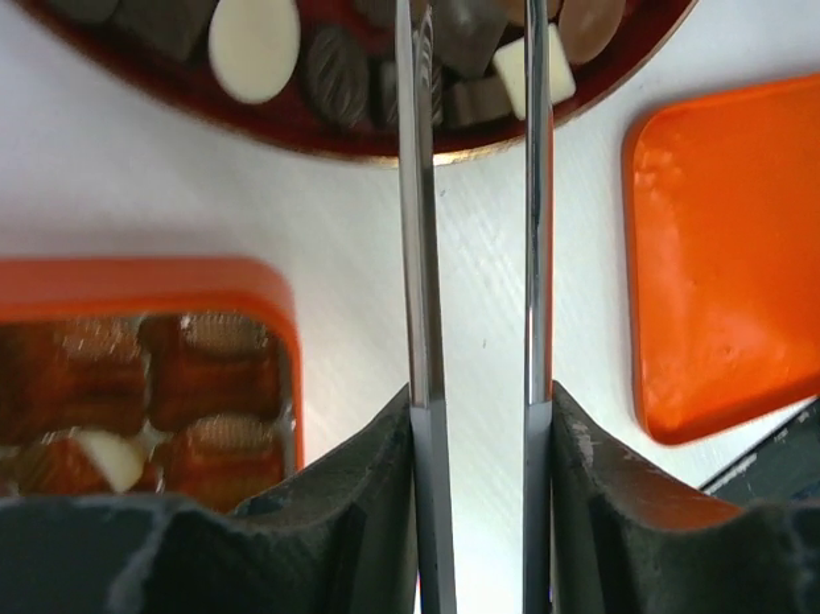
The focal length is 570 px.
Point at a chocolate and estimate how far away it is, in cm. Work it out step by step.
Location: (336, 65)
Edge pixels: (301, 76), (369, 76)
Apparent span = 369 - 301 = 68 px
True span ≈ 2.3 cm
Depth = focal length × true span / apparent span = 570 × 2.3 / 68 = 19.3 cm
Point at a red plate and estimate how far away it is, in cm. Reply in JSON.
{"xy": [277, 122], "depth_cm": 19.8}
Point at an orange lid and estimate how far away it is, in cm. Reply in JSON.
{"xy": [771, 168], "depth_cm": 29.6}
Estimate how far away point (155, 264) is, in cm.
20.4
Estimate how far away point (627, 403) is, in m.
0.317
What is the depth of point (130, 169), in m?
0.203
